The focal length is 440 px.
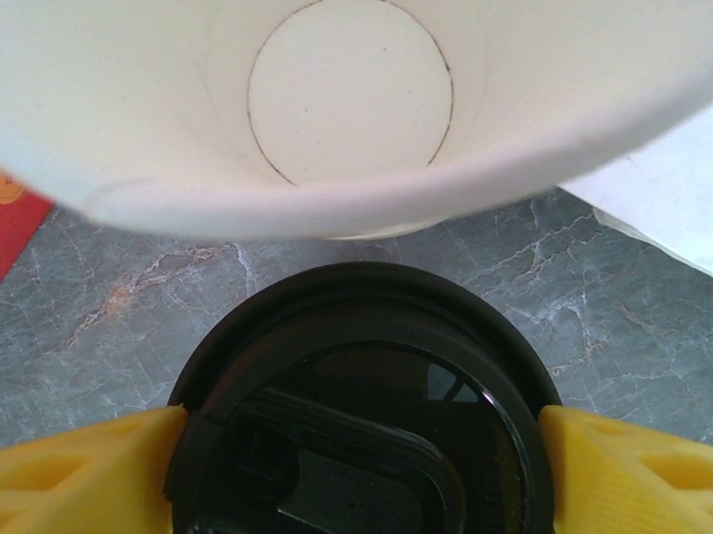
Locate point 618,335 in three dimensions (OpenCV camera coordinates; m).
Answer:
(0.120, 0.034, 0.201)

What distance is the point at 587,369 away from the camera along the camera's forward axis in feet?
0.66

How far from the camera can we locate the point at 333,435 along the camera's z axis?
82 mm

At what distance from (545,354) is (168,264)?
0.18 m

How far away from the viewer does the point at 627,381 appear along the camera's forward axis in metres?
0.20

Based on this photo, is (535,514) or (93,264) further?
(93,264)

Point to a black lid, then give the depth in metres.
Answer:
(357, 389), 0.084 metres

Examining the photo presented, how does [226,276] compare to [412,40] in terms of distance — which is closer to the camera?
[412,40]

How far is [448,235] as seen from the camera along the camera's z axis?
0.20 meters

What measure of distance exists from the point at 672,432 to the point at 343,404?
19.6 cm

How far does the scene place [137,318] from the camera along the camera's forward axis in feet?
0.67

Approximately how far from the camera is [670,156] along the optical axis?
13.3 centimetres

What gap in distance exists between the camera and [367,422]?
83mm

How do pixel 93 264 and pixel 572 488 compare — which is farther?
pixel 93 264

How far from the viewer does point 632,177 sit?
4.85 inches

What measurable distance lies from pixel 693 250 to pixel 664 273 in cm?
9.4

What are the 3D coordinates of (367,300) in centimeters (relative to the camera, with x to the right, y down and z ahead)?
(0.1, 0.8, 9.1)

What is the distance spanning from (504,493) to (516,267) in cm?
13.3
